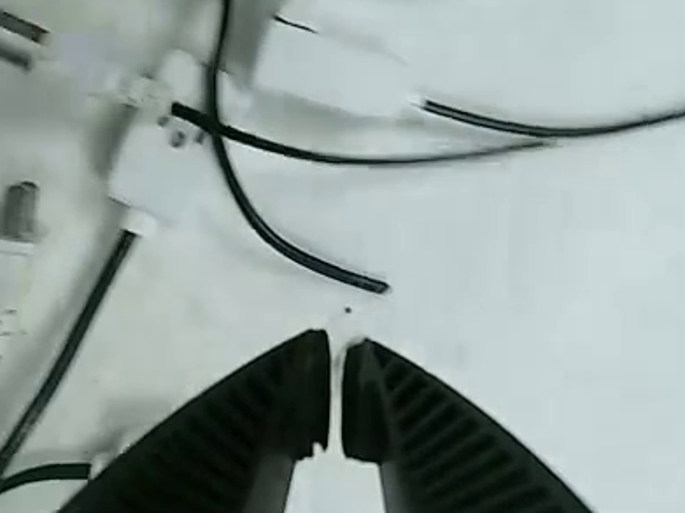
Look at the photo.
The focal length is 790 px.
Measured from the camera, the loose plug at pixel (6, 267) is 9.4 in away.
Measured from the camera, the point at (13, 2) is 9.8 in away.
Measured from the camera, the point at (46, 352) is 10.2 in away.
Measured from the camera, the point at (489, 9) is 10.7 in away.
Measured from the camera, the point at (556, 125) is 10.9 in away.
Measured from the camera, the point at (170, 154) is 10.0 in away.
